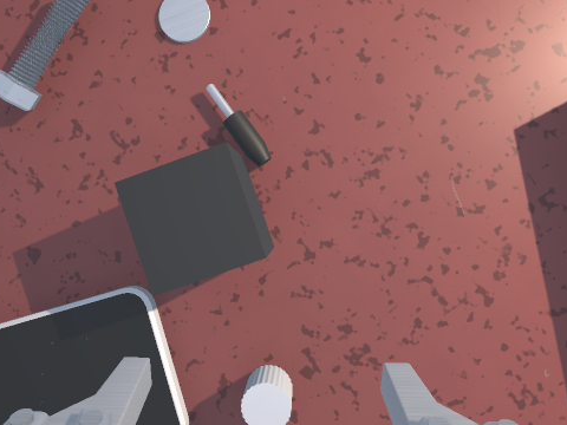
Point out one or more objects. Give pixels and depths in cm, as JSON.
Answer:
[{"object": "phone", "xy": [37, 365], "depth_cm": 18.2}, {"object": "cap", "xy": [267, 397], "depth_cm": 16.6}, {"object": "bolt", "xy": [36, 57], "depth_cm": 17.6}, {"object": "cube", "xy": [195, 217], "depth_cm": 14.3}, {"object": "coin", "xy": [184, 19], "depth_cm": 18.4}, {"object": "plug", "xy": [241, 130], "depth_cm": 17.5}]

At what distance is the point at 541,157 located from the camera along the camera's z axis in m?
0.180

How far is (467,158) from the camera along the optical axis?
0.181m

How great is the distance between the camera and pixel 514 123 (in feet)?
0.592

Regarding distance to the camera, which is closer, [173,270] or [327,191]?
[173,270]

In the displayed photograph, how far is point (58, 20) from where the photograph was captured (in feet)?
0.576

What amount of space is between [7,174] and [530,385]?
0.258 m

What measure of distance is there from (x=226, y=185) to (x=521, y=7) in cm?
15.1

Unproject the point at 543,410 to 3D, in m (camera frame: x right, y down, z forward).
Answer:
(0.113, 0.086, 0.180)

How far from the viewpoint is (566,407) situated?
18.0cm

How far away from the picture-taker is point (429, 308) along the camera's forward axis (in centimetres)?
18.2

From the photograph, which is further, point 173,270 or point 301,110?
point 301,110

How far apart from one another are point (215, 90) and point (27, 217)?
0.109m

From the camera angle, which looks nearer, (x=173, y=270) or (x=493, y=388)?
(x=173, y=270)

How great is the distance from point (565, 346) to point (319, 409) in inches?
4.32

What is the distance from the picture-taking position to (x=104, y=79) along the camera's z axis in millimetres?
188

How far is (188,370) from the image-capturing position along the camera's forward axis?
0.187 m

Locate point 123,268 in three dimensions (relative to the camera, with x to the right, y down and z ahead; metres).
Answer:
(-0.075, 0.026, 0.188)
